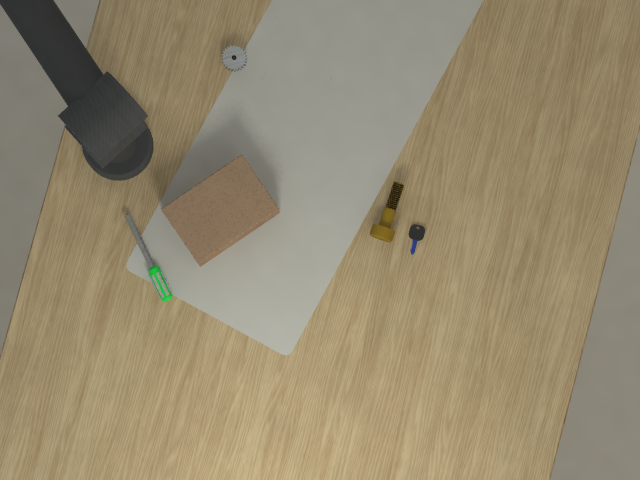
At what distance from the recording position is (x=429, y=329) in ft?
9.239

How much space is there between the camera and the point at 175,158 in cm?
283.5

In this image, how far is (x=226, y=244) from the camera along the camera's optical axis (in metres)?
2.772

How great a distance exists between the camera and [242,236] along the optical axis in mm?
2804

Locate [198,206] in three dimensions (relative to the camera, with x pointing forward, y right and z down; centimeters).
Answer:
(277.6, -15.3, -4.2)

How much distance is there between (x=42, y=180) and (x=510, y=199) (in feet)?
3.470

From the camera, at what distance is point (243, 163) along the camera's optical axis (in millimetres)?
2781

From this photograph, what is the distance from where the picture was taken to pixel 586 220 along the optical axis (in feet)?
9.283

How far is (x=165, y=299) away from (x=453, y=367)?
37.7 cm

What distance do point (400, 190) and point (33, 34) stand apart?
0.573 m

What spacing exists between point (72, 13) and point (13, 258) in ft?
1.368

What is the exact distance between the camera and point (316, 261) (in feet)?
9.262

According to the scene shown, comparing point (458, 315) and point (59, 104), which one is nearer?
point (458, 315)

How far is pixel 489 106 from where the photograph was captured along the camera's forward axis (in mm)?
2842

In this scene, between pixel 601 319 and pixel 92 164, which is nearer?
pixel 92 164

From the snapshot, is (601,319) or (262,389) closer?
(262,389)

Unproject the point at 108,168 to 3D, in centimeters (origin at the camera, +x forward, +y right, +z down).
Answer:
(279.8, -26.8, -9.1)
